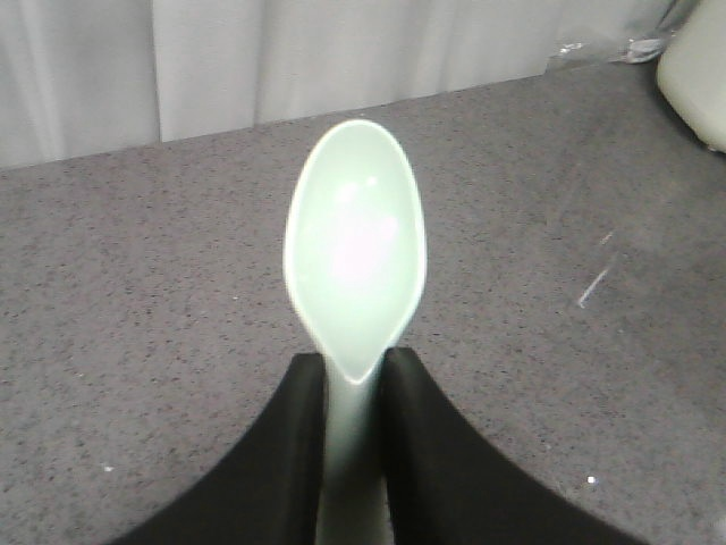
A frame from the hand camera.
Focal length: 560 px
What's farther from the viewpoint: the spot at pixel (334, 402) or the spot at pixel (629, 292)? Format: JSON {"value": "spot at pixel (629, 292)"}
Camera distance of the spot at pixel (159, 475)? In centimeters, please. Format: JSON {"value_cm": 36}
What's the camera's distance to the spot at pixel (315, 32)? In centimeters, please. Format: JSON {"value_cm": 57}
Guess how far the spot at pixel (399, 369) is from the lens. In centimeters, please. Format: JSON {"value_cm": 11}
